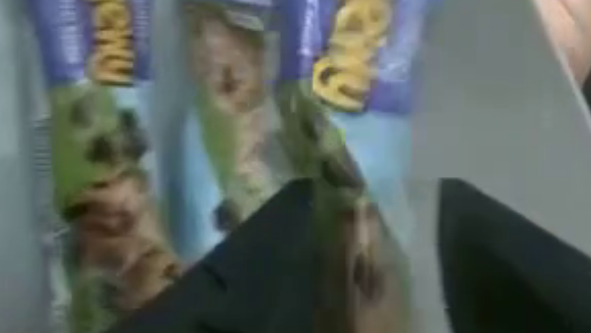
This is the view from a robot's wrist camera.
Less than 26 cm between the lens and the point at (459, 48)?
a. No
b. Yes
b
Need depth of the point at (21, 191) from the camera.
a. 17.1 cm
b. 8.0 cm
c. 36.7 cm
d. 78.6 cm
a
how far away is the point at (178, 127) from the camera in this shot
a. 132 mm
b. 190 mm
b
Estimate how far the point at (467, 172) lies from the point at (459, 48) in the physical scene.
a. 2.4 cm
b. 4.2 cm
b
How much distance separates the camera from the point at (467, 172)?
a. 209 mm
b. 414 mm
a
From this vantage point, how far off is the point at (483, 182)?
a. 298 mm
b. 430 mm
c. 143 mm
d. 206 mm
d
